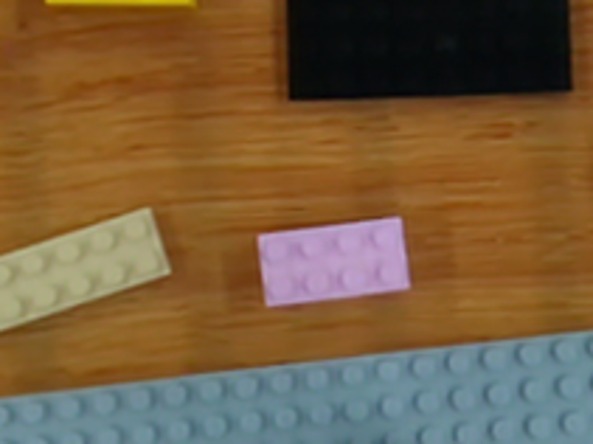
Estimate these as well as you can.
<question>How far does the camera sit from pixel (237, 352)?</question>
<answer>0.292 m.</answer>
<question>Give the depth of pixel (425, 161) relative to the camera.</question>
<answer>0.289 m.</answer>
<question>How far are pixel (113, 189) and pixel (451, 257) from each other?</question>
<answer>0.079 m.</answer>
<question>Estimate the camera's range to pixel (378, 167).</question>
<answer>0.290 m.</answer>
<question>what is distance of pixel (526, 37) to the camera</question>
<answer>0.281 m.</answer>
